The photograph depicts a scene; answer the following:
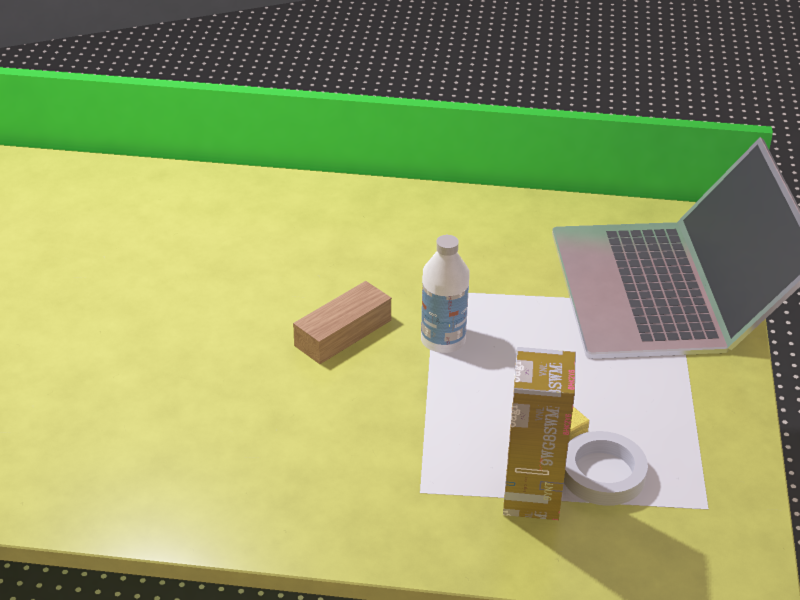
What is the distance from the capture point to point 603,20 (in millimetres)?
4216

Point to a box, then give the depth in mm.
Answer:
(539, 432), 1617 mm

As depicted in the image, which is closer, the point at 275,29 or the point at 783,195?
the point at 783,195

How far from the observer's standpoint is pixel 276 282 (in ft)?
6.786

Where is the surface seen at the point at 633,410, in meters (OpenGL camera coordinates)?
(0.315, -0.149, -1.863)

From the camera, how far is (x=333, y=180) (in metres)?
2.280

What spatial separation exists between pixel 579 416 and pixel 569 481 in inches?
3.98

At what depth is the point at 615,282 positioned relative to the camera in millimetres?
2059

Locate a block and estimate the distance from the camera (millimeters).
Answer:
(342, 322), 1932 millimeters

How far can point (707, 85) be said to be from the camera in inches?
154.39

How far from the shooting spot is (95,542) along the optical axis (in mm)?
1672

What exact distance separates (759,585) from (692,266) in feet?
1.971

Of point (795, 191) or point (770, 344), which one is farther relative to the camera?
point (795, 191)

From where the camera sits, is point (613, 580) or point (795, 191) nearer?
point (613, 580)

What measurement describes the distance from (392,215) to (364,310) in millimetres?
296

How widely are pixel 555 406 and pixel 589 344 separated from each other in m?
0.376

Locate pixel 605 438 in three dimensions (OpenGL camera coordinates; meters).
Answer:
(0.266, -0.179, -1.787)

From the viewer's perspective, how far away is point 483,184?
2291 mm

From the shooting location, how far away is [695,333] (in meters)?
1.969
